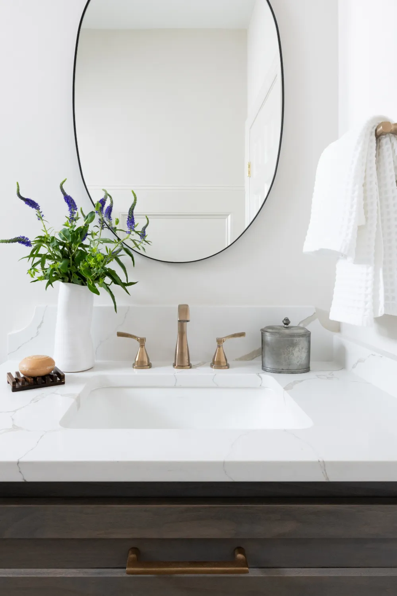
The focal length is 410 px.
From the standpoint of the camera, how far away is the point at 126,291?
1.16m

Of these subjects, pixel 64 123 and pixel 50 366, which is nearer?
pixel 50 366

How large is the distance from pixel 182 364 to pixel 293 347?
31cm

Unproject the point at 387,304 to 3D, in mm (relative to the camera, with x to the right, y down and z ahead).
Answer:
(402, 14, 863)

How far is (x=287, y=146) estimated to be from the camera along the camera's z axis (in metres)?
1.28

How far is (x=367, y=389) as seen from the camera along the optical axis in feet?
3.17

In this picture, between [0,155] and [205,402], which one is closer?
[205,402]

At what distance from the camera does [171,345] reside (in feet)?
4.11

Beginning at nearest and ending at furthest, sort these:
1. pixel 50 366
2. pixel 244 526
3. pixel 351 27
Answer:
pixel 244 526
pixel 50 366
pixel 351 27

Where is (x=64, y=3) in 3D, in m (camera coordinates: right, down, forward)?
(-0.41, -0.90, 1.24)

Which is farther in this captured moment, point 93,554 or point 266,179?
point 266,179

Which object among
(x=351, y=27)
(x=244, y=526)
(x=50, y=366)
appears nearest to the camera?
(x=244, y=526)

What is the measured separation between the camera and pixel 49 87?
125 centimetres

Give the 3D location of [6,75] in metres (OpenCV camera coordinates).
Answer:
(-0.59, -0.68, 1.25)

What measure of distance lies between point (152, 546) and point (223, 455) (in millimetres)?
182

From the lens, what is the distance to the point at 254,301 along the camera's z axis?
129 cm

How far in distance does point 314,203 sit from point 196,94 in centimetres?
54

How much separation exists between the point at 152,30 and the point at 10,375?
1.07 m

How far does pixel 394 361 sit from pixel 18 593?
843 millimetres

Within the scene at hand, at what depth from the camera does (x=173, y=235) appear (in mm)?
1254

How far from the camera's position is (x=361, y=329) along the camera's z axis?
3.76 feet

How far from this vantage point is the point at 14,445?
0.65m

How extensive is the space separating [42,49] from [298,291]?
42.9 inches
